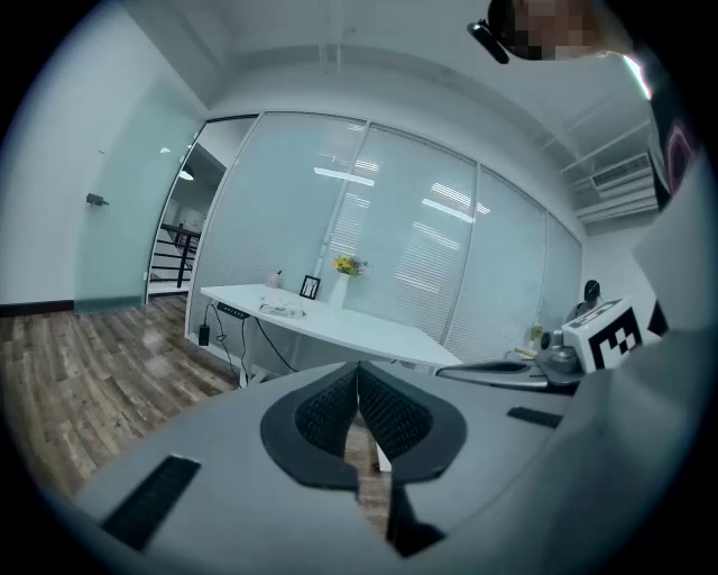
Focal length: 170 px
Operator: does the surface at [314, 364] sit further than 0.79 meters away from the lens
Format: JSON
Robot: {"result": true}
Operator: How far is the surface at [286, 354] to the surface at [248, 356] (m)? Roughly is fine. Format: JSON
Robot: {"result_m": 0.4}
Operator: Camera distance of the surface at [499, 340] (m)? Roughly is fine. Format: JSON
Robot: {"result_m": 1.3}
Operator: depth from camera for the surface at [347, 275]
Give it in m. Roughly is fine. Format: JSON
Robot: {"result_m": 1.1}
Operator: Is the surface at [248, 356] less than 0.4 meters from the camera? Format: JSON
Robot: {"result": false}
Operator: Estimate the distance from the camera to the surface at [286, 354]. Give it in m. Roughly is fine. Format: JSON
Robot: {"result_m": 1.2}
Operator: The surface at [454, 218] to the surface at [314, 364], how far (m)? Roughly is fine. Format: JSON
Robot: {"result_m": 1.6}
Operator: Distance of the surface at [499, 340] relative to the surface at [347, 275] (m)? Roughly is fine. Format: JSON
Robot: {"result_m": 1.5}
